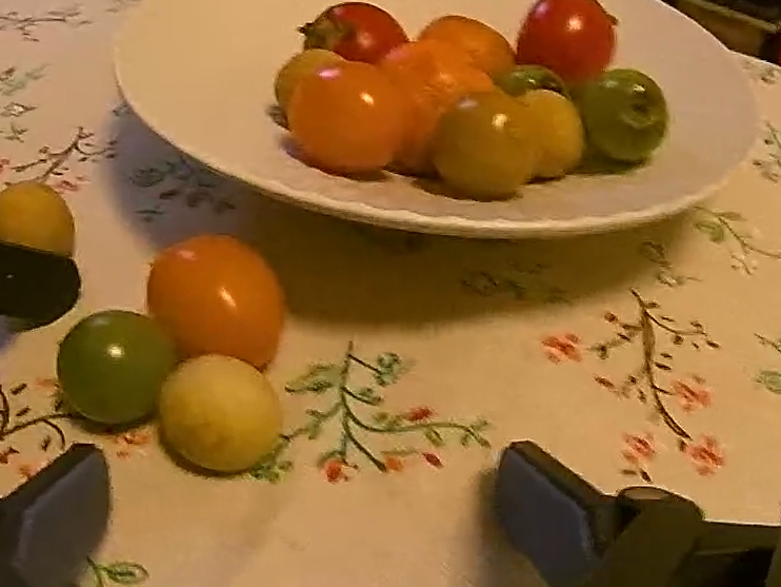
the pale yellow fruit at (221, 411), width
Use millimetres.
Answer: Roughly 27 mm.
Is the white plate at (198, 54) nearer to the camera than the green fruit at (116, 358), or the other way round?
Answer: The green fruit, by the look of it.
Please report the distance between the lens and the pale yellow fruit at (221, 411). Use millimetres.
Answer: Estimated at 160 mm.
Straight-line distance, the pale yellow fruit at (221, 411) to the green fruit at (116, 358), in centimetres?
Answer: Roughly 2.7 cm.
